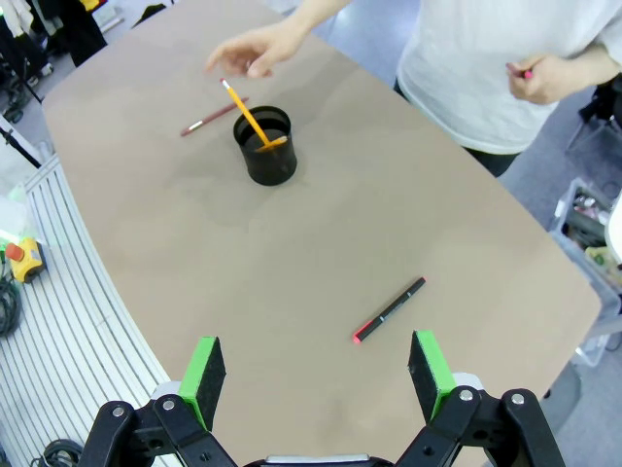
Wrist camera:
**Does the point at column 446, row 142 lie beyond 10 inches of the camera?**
Yes

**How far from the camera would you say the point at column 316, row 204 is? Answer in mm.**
541 millimetres

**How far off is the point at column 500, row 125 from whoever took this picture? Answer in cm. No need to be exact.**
60 centimetres

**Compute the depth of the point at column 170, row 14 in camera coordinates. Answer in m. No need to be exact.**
0.76 metres

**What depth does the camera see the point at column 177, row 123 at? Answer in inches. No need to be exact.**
24 inches

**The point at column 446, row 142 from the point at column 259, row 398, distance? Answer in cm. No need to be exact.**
51 centimetres

